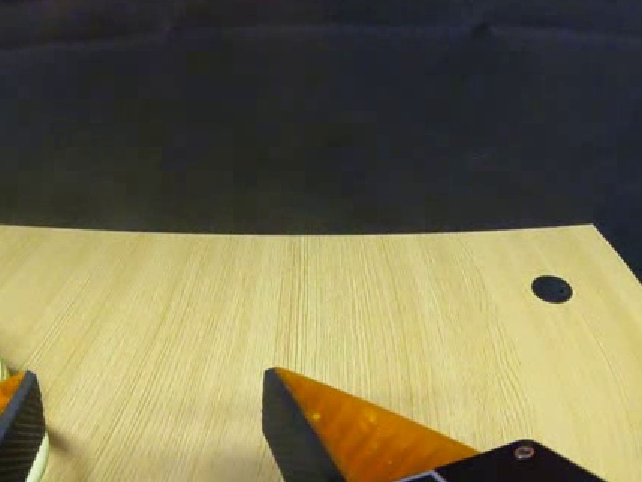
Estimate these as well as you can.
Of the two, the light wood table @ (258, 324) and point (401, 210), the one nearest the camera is the light wood table @ (258, 324).
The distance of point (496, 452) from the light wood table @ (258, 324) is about forty-three centimetres.
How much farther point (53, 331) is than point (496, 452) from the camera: thirty-seven centimetres.
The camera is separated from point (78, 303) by fifty-one centimetres.
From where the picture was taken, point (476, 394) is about forty-three centimetres away.
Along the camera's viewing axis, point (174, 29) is forty-one centimetres out.
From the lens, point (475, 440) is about thirty-eight centimetres away.
